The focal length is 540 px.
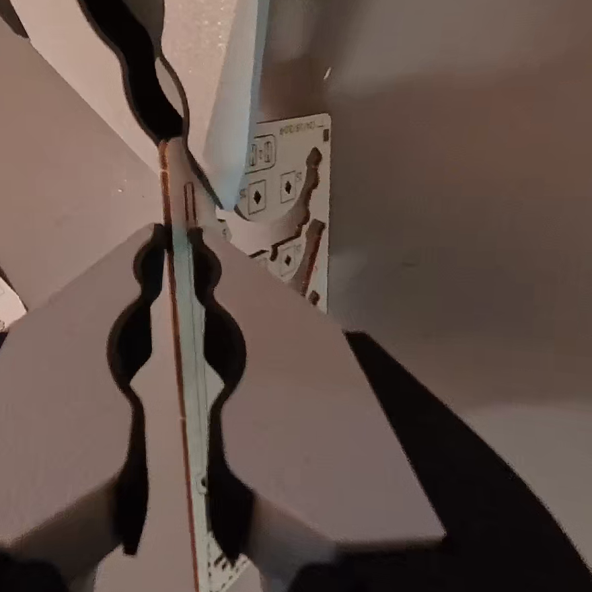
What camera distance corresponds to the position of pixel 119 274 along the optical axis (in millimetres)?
107

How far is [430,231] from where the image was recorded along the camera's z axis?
0.220 metres

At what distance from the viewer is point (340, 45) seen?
199mm

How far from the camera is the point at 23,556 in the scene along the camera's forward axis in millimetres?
58

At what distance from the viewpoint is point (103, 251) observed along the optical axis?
0.236 metres

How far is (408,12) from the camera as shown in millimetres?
194

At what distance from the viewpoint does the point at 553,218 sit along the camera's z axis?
21.4 cm
